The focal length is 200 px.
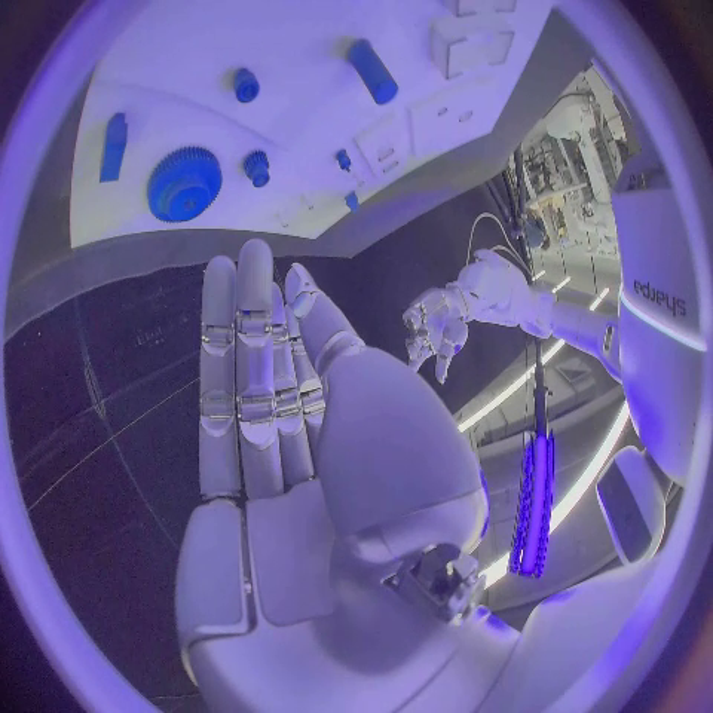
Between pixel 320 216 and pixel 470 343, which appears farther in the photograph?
pixel 470 343

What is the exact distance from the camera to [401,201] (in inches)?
17.51

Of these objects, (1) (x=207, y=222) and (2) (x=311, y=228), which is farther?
(2) (x=311, y=228)

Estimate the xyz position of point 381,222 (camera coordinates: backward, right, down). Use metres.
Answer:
(-0.551, 0.097, -0.324)

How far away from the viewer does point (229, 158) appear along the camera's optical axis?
114 mm

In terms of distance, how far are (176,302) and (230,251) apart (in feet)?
1.823

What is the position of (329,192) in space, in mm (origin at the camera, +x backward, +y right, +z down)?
(-260, -30, -195)

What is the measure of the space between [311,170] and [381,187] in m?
0.185

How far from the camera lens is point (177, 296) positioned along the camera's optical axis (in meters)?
0.574

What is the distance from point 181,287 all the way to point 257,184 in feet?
2.394

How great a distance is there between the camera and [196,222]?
154 mm

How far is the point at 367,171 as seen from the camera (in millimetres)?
250

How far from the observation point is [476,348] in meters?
1.227

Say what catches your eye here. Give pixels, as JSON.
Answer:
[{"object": "gear", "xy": [184, 183]}]

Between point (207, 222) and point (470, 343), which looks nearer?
point (207, 222)

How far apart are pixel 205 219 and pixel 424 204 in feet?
2.036

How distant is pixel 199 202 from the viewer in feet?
0.370

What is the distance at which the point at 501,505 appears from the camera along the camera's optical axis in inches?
77.86
